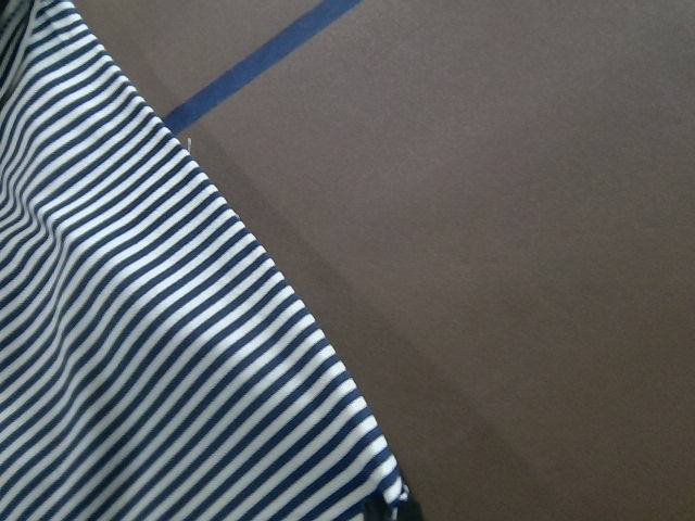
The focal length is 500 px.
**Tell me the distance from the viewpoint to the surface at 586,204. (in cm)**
Approximately 17.5 centimeters

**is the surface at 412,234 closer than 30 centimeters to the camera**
Yes

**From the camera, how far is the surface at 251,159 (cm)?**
Approximately 20.5 centimeters

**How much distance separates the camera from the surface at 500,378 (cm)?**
Approximately 17.5 centimeters

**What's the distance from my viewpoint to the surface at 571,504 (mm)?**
Approximately 166 millimeters

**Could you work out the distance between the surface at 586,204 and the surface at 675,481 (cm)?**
Approximately 9.4 centimeters

